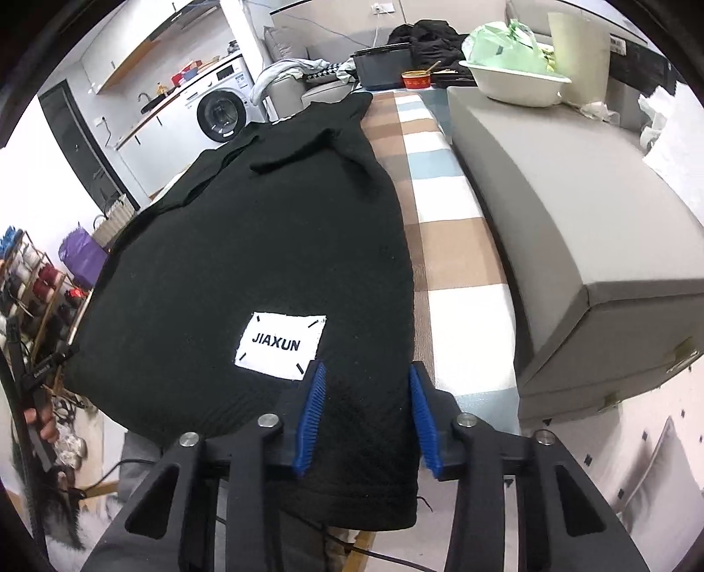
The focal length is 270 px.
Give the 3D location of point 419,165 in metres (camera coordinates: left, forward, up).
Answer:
(-0.061, 0.254, 0.147)

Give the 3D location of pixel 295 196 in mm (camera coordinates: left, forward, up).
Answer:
(70, 259, 112)

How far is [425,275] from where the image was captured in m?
0.171

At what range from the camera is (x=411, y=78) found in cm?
80.9

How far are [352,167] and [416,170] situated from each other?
0.224 ft

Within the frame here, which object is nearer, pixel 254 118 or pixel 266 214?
pixel 266 214

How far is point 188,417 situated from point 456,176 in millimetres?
304

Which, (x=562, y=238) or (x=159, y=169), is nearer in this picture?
(x=562, y=238)

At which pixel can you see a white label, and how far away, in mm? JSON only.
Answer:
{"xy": [280, 344], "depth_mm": 161}

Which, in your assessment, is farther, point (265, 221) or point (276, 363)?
point (265, 221)

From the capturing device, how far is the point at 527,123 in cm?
18.0

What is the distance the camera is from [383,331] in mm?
150

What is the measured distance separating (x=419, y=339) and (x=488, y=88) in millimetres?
305

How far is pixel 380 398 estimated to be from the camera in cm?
12.6

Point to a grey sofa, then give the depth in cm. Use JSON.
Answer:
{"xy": [572, 211], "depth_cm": 11.0}

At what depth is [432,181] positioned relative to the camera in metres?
0.231

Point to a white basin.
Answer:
(515, 84)

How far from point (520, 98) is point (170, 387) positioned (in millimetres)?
435

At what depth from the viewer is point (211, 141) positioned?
1.951 meters

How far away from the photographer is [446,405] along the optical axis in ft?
0.288
